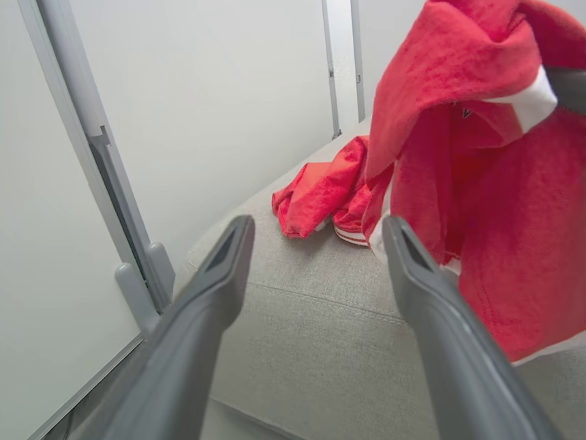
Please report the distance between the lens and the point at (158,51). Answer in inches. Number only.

28.0

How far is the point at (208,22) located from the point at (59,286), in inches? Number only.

26.0

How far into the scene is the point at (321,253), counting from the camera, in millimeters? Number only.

407

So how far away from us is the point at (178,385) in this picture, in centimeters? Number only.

6.5

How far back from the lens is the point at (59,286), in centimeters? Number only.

60.9

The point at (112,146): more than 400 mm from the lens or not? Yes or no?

yes

